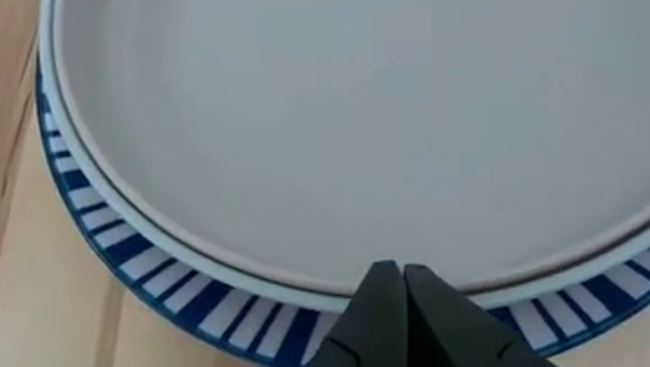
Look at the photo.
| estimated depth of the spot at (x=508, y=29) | 169 mm |
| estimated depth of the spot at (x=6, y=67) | 224 mm |
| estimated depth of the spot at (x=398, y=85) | 169 mm |
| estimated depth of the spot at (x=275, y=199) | 156 mm |
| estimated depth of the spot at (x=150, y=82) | 172 mm |
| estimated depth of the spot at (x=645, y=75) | 149 mm |
